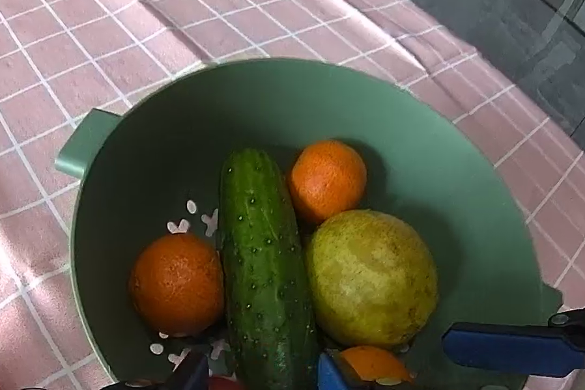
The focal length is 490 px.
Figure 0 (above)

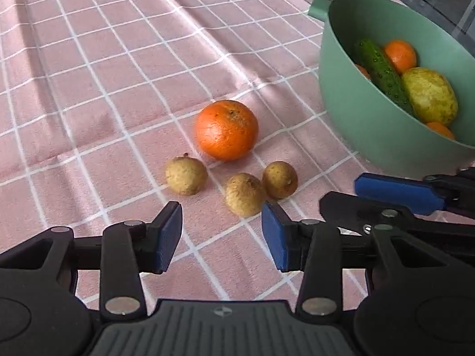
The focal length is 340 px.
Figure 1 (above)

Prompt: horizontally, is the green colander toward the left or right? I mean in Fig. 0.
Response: left

